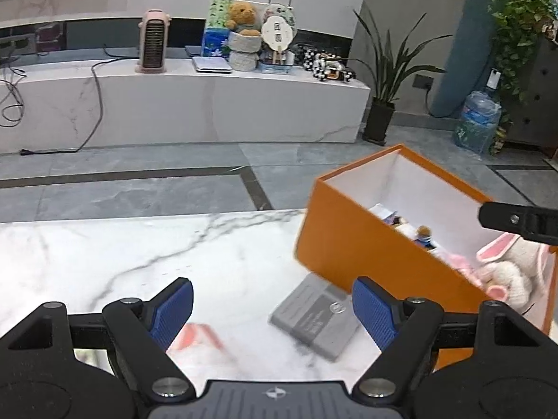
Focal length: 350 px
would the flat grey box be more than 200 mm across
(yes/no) No
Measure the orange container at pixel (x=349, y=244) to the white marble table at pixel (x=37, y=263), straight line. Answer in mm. 365 mm
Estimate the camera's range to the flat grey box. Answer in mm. 348 mm
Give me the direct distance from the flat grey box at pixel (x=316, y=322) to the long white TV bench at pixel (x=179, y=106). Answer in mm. 1208 mm
